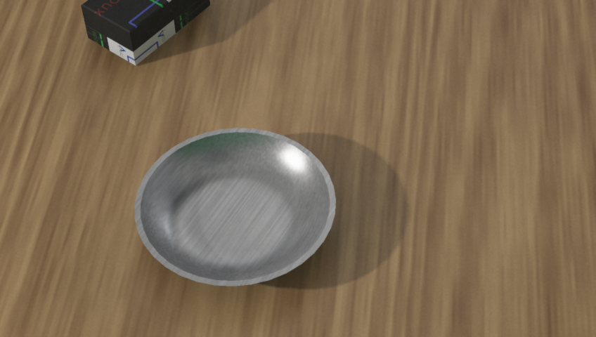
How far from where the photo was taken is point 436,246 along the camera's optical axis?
541mm

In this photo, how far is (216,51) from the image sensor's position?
634mm

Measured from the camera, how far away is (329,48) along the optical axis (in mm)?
634

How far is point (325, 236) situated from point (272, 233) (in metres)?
0.033

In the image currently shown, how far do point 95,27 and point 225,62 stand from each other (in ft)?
0.255

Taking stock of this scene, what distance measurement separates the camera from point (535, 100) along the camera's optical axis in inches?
23.81

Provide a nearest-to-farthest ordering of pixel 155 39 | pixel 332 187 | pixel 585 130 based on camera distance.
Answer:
pixel 332 187 → pixel 585 130 → pixel 155 39

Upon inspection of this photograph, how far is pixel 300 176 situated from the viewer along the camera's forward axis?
55.8 cm

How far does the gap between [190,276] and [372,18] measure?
22.2cm

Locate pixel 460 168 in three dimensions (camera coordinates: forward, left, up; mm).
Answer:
(574, -86, 0)

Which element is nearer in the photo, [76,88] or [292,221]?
[292,221]

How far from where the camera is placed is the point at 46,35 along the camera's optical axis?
645 mm

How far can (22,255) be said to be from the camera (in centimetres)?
54.1

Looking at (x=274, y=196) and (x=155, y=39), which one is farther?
(x=155, y=39)

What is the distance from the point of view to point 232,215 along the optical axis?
0.550m

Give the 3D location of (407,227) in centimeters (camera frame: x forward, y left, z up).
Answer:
(54.9, -5.5, -3.0)

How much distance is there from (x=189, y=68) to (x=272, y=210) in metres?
0.119

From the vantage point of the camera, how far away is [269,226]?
1.789 ft

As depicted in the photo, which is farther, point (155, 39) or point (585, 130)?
point (155, 39)

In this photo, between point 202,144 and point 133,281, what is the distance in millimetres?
83

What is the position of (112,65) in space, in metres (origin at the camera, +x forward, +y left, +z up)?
(0.628, 0.108, 0.060)

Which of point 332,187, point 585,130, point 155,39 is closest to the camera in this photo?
point 332,187

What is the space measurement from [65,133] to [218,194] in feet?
0.326
